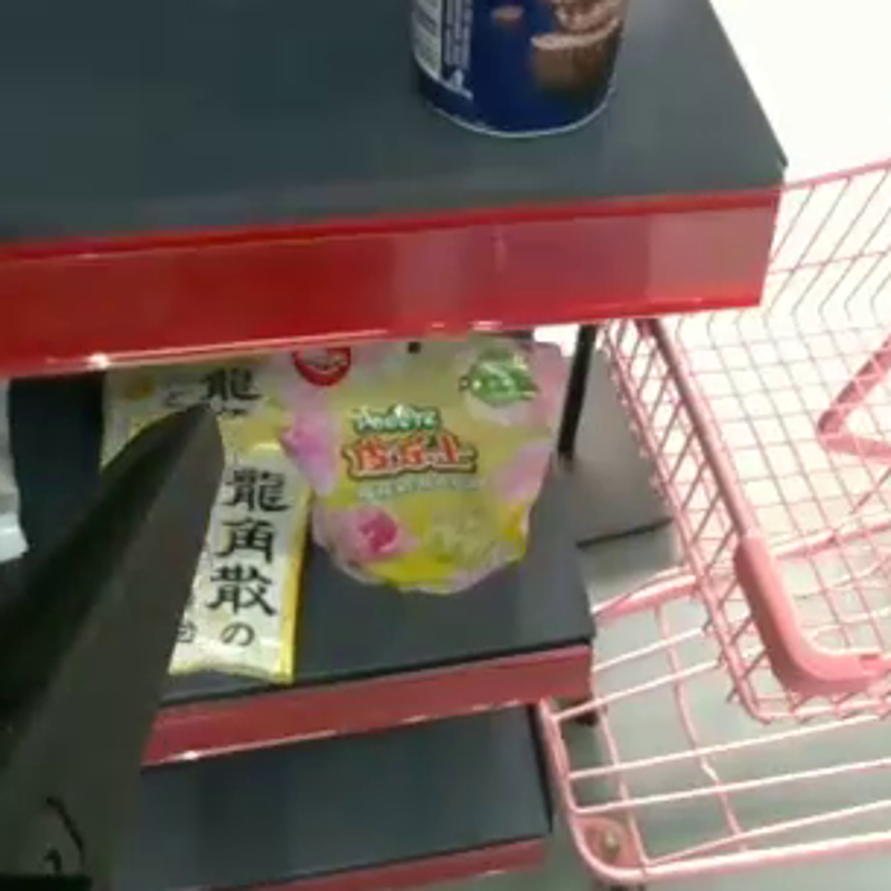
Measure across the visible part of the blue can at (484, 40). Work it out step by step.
Actual size ≈ 6.2 cm
Endpoints: (410, 40), (620, 40)
Apparent size = 620 - 410 = 210 px
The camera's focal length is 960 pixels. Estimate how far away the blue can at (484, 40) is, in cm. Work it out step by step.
Distance from the camera = focal length * actual size / apparent size = 960 * 6.2 / 210 = 28.3 cm
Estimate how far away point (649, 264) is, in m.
0.30
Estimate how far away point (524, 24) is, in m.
0.26
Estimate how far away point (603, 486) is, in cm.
131.4
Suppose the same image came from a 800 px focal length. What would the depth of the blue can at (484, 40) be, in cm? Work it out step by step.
Distance from the camera = focal length * actual size / apparent size = 800 * 6.2 / 210 = 23.6 cm
